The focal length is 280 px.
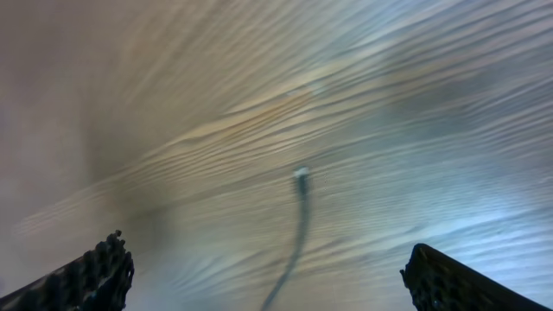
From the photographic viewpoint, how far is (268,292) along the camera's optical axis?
0.361 m

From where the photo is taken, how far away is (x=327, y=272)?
0.306 metres

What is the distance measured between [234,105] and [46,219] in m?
0.567

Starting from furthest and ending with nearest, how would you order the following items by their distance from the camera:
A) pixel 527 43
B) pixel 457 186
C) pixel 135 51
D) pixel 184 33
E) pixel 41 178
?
pixel 41 178, pixel 135 51, pixel 184 33, pixel 457 186, pixel 527 43

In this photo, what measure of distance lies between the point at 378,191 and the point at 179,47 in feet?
0.783

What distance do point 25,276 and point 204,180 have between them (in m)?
0.691

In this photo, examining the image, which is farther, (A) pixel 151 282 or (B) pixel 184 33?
(A) pixel 151 282

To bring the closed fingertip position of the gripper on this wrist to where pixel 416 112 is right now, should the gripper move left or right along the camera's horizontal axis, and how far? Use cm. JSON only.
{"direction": "right", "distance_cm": 10.9}

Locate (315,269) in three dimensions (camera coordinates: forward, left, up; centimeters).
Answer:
(31.2, -4.7, -12.8)

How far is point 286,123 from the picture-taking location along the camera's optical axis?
0.861ft

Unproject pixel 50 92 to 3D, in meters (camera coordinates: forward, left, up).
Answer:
(0.412, 0.332, 0.091)

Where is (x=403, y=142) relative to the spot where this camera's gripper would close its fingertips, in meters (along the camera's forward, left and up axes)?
(0.129, -0.104, 0.045)

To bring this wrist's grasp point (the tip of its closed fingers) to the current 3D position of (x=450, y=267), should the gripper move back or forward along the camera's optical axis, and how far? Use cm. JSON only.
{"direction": "back", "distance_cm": 2.0}

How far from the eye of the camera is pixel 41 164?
1.655 ft

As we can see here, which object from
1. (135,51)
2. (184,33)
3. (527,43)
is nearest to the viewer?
(527,43)

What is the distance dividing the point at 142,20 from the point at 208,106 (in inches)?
4.53

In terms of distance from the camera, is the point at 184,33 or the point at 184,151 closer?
the point at 184,33

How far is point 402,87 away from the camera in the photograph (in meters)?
0.211

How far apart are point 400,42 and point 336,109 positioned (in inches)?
2.68

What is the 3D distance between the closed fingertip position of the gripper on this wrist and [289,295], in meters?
0.288

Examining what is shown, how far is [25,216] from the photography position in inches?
24.71

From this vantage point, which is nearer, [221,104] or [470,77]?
[470,77]

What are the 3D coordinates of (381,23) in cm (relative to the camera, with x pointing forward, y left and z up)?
(20.2, -7.8, 9.4)

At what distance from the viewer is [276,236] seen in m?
0.319

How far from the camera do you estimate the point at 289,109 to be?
25.7cm

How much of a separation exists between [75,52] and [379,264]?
0.439m

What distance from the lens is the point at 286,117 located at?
26.0cm
